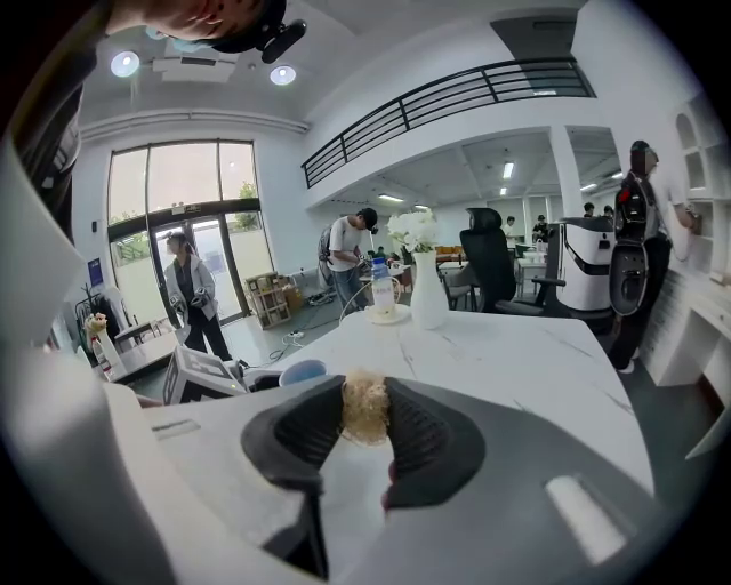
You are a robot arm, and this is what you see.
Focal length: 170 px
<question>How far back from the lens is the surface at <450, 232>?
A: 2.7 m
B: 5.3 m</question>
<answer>B</answer>
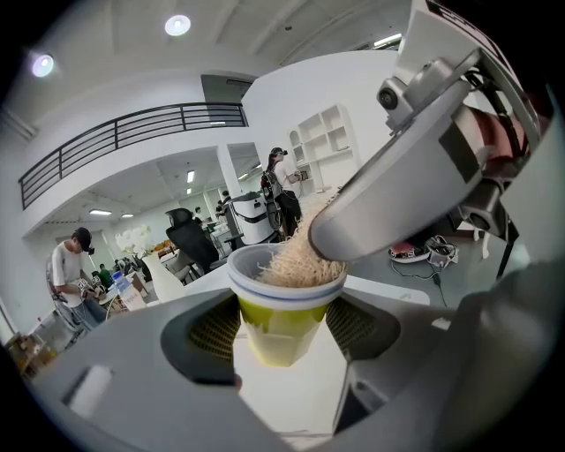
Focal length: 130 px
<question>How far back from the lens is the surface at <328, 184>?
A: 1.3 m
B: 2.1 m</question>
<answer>B</answer>
